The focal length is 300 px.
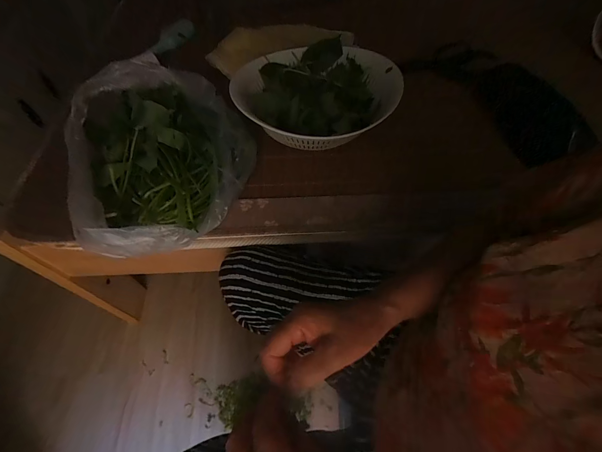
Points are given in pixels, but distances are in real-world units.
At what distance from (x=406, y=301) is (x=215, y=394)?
655 millimetres

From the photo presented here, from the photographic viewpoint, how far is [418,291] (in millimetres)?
286

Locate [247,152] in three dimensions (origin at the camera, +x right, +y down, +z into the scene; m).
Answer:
(-0.085, -0.117, 0.475)

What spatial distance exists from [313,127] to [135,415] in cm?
79.0

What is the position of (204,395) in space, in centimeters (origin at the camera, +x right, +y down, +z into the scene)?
(-24.1, 42.3, 73.9)

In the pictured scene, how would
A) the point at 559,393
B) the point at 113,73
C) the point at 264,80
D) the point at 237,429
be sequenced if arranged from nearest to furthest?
1. the point at 559,393
2. the point at 237,429
3. the point at 113,73
4. the point at 264,80

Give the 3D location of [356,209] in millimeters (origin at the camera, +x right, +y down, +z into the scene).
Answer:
(88, -26, 465)

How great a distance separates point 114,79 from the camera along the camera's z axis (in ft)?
1.408

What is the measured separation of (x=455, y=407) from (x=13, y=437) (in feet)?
3.260

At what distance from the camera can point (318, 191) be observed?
1.610ft

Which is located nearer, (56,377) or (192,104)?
(192,104)

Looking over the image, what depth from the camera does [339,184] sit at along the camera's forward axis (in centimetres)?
49.8

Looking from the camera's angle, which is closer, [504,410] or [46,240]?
[504,410]

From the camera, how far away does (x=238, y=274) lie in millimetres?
439

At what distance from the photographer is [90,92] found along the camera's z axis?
1.415 ft

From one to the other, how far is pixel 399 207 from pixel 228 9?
68.0 cm

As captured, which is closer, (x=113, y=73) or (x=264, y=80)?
(x=113, y=73)

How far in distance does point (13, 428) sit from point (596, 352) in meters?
1.095

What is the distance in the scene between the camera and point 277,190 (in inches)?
19.13

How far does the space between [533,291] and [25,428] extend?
108.0 cm

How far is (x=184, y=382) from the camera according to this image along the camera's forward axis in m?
0.756

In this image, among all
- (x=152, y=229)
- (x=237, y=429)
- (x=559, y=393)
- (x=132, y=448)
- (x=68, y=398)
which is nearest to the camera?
(x=559, y=393)

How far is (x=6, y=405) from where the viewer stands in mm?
721
